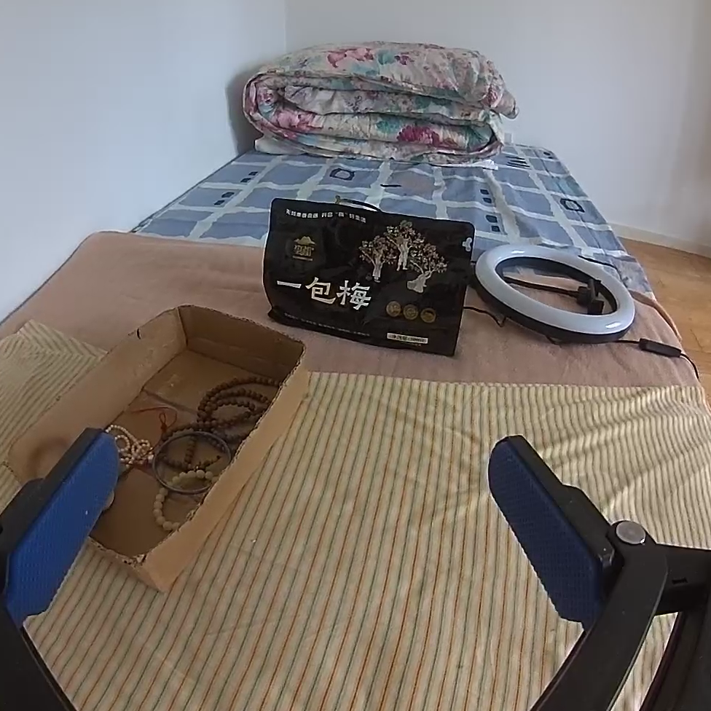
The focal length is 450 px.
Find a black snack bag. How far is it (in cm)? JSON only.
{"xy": [362, 274], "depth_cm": 49.9}
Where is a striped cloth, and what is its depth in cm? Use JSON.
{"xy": [366, 596], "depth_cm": 27.1}
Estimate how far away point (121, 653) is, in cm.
22.8
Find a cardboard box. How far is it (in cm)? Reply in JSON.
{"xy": [164, 366], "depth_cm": 47.7}
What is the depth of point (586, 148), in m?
1.376
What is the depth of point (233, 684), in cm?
21.5
